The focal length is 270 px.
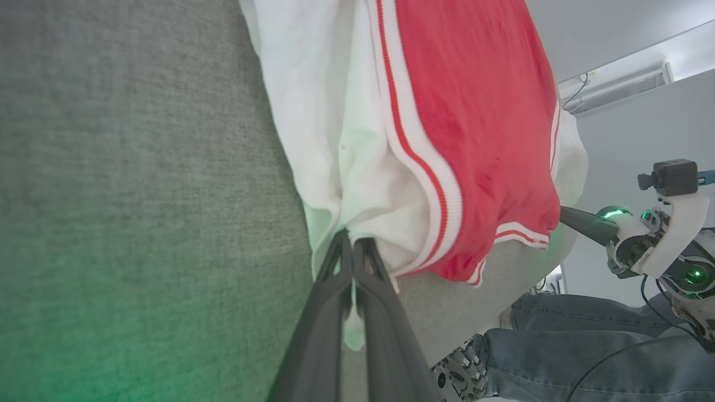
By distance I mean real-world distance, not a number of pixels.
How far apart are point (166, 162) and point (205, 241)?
25 millimetres

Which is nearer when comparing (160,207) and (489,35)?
(160,207)

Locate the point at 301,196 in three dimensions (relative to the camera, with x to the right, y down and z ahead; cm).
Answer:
(-1.9, 0.1, 9.7)

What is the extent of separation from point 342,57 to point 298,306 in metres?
0.094

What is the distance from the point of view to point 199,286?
0.080 metres

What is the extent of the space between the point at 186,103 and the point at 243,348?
0.257 feet

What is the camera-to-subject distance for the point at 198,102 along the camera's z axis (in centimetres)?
8.1

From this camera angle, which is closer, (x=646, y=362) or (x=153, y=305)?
(x=153, y=305)

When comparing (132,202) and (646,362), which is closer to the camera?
(132,202)

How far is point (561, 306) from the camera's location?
828mm

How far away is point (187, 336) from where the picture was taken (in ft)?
0.256

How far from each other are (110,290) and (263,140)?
5.8 cm

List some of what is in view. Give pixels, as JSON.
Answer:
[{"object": "white sleeve", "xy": [335, 140]}]

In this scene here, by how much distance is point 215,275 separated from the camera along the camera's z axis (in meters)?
0.083

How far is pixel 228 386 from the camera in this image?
85mm

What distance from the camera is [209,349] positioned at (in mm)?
82

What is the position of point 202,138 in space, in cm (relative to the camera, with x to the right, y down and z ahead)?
(-4.5, -1.6, 8.1)

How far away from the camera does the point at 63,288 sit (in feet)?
0.201
